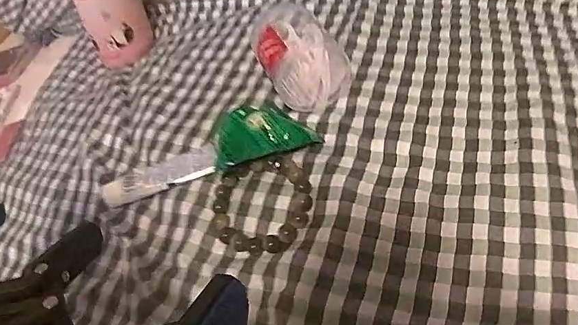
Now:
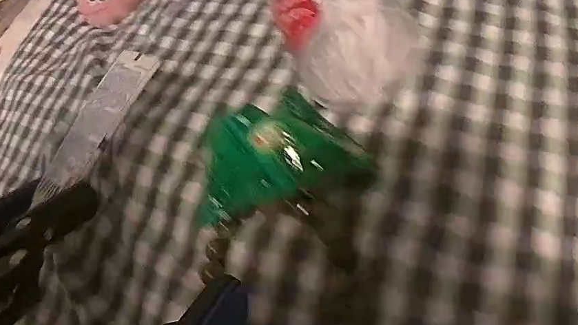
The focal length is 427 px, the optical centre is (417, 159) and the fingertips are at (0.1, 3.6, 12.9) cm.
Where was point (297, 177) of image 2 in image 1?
[275, 144]
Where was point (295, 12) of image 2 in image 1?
[272, 49]
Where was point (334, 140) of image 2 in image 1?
[297, 125]
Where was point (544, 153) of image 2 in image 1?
[428, 126]
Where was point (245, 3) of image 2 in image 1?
[234, 49]
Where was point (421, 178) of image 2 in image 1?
[350, 144]
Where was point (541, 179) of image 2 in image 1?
[425, 139]
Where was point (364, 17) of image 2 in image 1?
[315, 53]
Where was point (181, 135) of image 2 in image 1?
[195, 133]
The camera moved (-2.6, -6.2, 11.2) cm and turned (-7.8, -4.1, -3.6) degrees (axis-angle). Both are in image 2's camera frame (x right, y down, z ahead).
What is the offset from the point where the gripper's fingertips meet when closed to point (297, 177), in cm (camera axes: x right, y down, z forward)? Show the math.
In image 1: (275, 144)
Lens distortion: small
Without the rotation = (275, 144) rotated by (7.8, 4.1, 3.6) degrees = (309, 78)
Shift in y = 78 - 177 = -99 px
Pixels from centre = 78 - 159 = -81 px
Depth = (focal length * move down - pixels from centre * move ahead) / shift = (427 * (-6.2) - (-81) * 11.2) / (-99) = (-2647.4 - (-907.2)) / (-99) = -1740.2 / (-99) = 17.6 cm
Right of the camera ~ -5.1 cm
Down from the camera ~ 0.7 cm
Offset = (right, down, depth) - fingertips = (-5.1, 0.7, 17.6) - (0.1, 3.6, 12.9) = (-5.2, -2.9, 4.7) cm
Would closing now pinch that exact spot? no
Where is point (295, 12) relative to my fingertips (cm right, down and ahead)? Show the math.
In image 1: (272, 49)
Lens distortion: too large to triangulate
Depth ~ 18.4 cm
Right of the camera ~ -5.6 cm
Down from the camera ~ -6.8 cm
Offset = (right, down, depth) - fingertips = (-5.6, -6.8, 18.4) - (0.1, 3.6, 12.9) = (-5.7, -10.4, 5.5) cm
Would closing now pinch that exact spot? no
